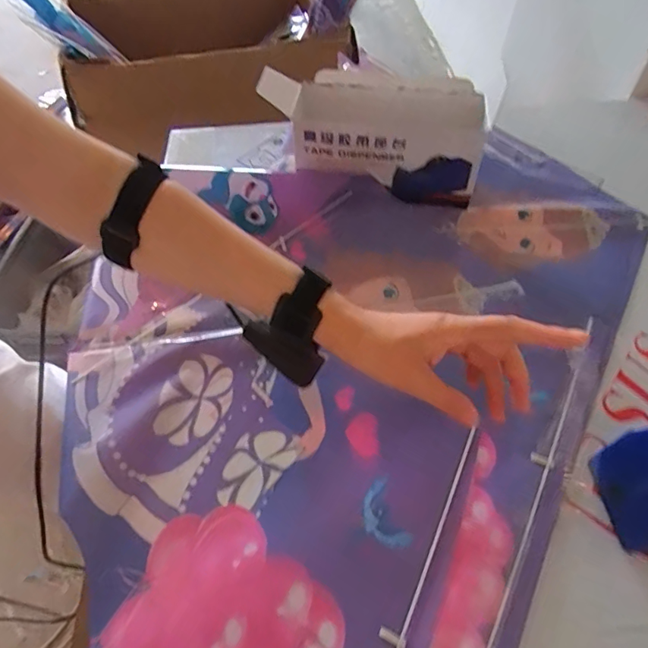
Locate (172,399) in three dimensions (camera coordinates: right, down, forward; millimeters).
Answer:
(-135, 67, 422)

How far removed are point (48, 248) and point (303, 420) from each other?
2.894 feet

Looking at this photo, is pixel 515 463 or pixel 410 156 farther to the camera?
pixel 410 156

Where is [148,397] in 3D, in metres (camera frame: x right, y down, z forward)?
(-0.156, 0.065, 0.421)

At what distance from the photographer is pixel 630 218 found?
533 millimetres

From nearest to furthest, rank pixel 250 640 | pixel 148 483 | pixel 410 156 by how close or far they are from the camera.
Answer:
pixel 250 640 < pixel 148 483 < pixel 410 156

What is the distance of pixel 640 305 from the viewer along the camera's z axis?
47.4cm

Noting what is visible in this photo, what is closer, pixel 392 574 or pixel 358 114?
pixel 392 574

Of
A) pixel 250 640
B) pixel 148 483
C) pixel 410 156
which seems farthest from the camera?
pixel 410 156

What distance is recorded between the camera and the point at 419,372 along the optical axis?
13.27 inches

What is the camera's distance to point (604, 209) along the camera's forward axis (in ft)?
1.79

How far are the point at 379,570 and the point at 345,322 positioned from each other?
7.09 inches

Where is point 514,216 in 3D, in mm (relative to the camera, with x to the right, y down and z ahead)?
(214, -121, 534)

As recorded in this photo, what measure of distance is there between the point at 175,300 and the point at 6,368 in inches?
6.19

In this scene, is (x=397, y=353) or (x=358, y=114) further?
(x=358, y=114)

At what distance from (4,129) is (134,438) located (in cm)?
24.2

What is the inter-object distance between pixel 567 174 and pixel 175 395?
1.730 feet

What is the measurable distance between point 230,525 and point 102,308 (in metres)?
0.26

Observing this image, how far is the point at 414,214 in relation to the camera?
1.790 feet

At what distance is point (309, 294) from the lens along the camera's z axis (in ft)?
1.16

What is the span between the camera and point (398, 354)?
340mm

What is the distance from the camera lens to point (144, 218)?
346mm

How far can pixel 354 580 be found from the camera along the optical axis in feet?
1.10
